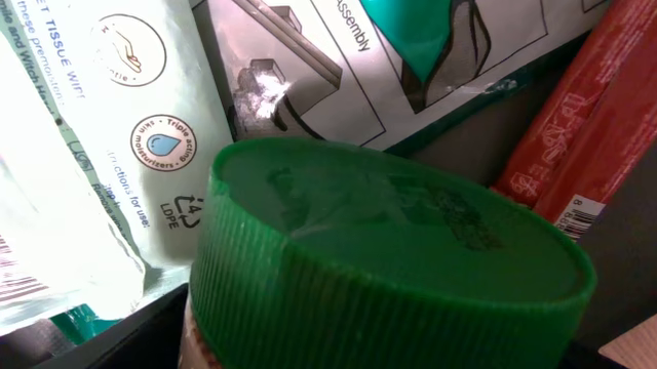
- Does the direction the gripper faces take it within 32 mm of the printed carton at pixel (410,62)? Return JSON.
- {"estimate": false}
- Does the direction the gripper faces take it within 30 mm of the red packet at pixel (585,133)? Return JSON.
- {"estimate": false}
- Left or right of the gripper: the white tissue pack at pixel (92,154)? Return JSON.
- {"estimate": "left"}
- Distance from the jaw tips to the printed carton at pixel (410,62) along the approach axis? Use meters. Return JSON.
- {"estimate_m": 0.016}
